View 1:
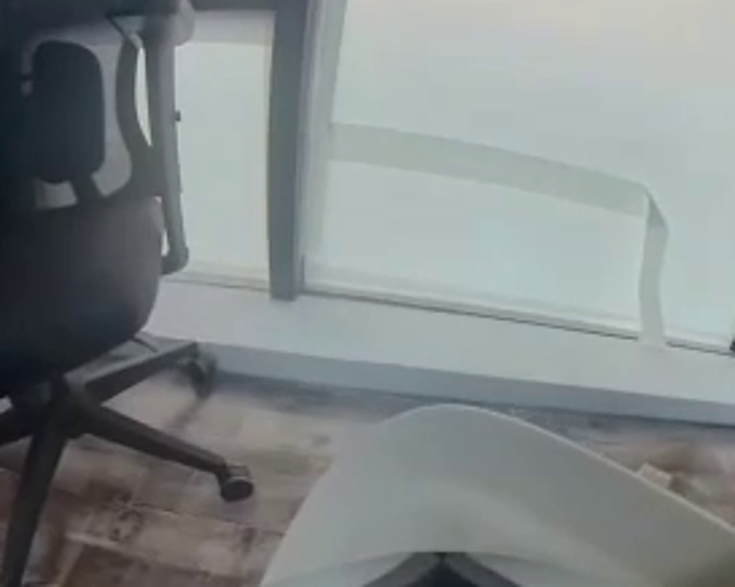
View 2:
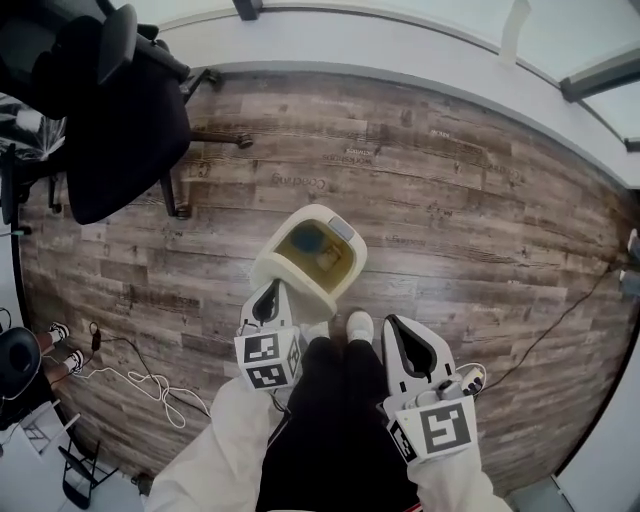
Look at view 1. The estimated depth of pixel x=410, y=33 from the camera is 953 millimetres.
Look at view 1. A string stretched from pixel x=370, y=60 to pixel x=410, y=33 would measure 121 millimetres.
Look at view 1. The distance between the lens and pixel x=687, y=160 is 956 millimetres.
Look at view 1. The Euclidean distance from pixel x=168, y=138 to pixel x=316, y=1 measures 620 millimetres.
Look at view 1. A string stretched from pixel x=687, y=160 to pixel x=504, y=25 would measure 651 millimetres.
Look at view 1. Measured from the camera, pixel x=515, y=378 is 943 millimetres away.
